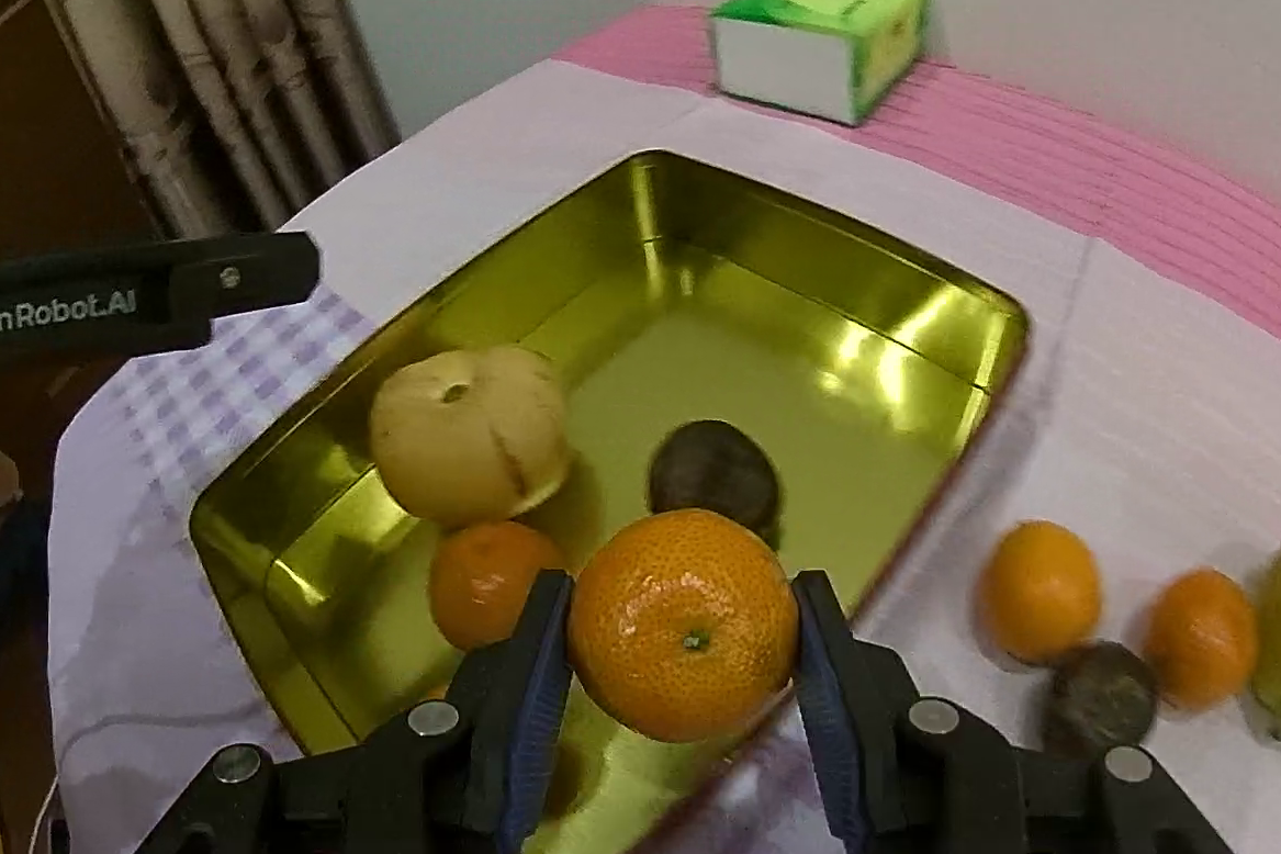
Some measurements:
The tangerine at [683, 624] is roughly 36 mm across.
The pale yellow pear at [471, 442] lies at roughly 187 mm from the camera.
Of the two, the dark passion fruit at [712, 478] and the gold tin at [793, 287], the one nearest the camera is the dark passion fruit.
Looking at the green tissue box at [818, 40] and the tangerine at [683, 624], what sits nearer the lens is the tangerine.
